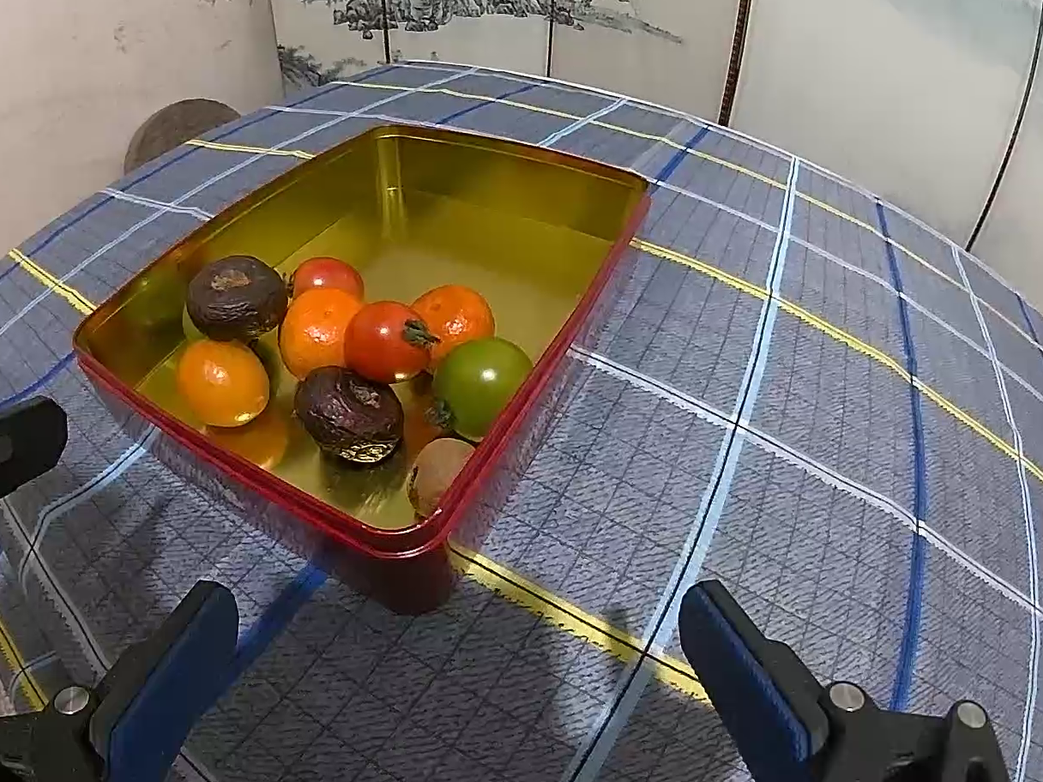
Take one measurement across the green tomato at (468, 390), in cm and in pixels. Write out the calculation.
Real size ≈ 3.6 cm
Edges: (444, 425), (504, 340)
Size in pixels = √((504 − 444)² + (425 − 340)²) = 104 px
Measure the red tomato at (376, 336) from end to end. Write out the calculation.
Real size ≈ 3.2 cm
Edges: (349, 323), (427, 362)
Size in pixels = √((427 − 349)² + (362 − 323)²) = 87 px
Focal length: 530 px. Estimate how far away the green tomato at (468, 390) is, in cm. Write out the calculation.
Depth = focal length × real size / size in pixels = 530 × 3.6 / 104 = 18.3 cm
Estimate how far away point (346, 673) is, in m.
0.144
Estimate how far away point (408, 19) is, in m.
1.079
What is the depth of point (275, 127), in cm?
44.8
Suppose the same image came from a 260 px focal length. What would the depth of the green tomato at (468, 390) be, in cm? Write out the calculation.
Depth = focal length × real size / size in pixels = 260 × 3.6 / 104 = 9.0 cm
